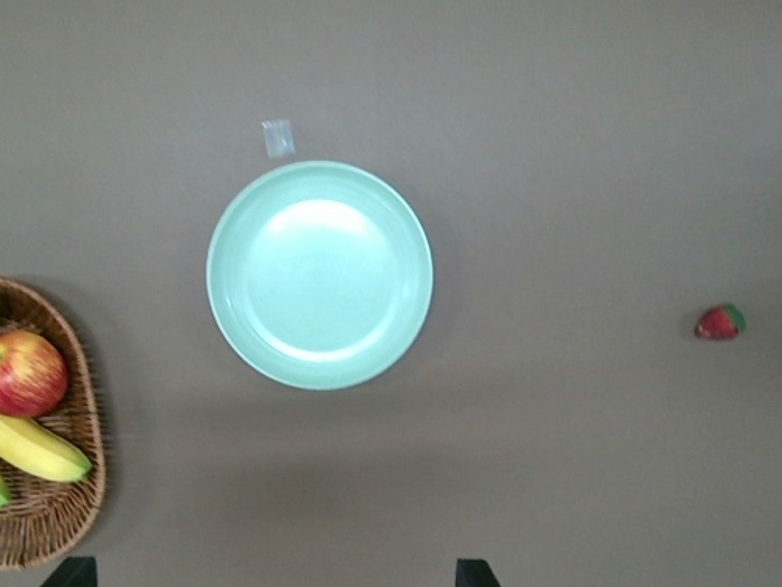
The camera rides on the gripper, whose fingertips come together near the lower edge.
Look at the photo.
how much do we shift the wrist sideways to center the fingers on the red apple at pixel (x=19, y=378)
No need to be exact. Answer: Left by 10 in
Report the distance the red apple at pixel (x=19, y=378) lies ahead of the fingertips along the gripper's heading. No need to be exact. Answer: 14 in
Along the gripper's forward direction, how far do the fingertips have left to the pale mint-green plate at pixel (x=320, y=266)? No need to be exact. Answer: 15 in
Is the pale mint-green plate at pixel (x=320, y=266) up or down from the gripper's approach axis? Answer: Up
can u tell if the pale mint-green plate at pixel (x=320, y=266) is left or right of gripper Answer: Right
